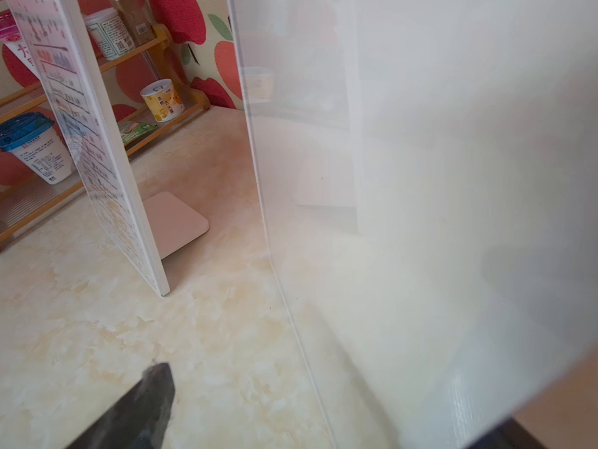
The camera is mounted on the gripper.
Query: Determine whether the white stand at pixel (177, 223) is within 0.16 metres of the end-effector fingertips. Write 1 for yes and 0 for no.
Result: 0
